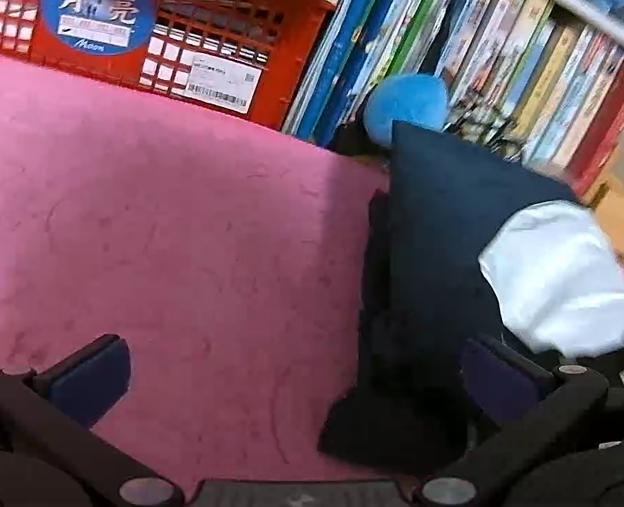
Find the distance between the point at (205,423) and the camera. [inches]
Approximately 7.8 in.
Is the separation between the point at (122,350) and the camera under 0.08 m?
No.
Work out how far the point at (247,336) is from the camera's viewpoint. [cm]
Approximately 24.7 cm.
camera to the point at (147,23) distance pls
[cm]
Approximately 37.9 cm.
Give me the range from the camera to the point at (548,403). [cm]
Approximately 8.1 cm.
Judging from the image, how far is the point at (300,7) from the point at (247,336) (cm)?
Approximately 26.9 cm.
